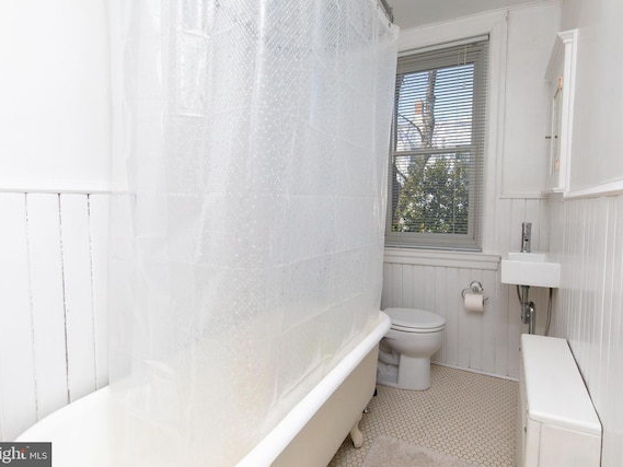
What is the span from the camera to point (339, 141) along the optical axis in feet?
4.24

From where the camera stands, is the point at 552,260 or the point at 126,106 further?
the point at 552,260

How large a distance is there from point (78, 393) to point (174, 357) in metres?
0.50

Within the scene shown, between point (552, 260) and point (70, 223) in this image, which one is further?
point (552, 260)

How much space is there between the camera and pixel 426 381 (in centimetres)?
226

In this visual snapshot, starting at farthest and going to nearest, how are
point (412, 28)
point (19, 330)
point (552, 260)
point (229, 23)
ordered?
point (412, 28)
point (552, 260)
point (19, 330)
point (229, 23)

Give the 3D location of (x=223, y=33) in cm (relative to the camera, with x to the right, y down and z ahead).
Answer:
(-20, -46, 82)

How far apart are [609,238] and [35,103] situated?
5.34ft

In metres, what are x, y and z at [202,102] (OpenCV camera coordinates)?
(-0.26, -0.31, 0.84)

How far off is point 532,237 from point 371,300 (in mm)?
1368

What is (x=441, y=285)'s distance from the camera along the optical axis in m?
2.59

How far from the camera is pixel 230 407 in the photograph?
0.88 metres

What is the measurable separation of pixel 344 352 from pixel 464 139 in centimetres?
187

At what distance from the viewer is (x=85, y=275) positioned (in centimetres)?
111

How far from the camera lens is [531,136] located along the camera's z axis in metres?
2.29

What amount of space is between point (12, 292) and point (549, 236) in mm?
2664

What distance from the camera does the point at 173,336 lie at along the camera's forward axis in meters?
0.87

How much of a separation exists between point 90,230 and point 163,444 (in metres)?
0.67

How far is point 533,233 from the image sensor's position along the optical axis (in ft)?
7.57

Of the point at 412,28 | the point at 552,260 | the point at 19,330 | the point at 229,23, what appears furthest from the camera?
the point at 412,28

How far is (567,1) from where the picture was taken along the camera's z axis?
6.44ft

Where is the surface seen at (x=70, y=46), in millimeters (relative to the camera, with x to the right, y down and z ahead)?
(-703, -548, 1055)

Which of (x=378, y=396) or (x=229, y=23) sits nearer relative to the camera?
(x=229, y=23)
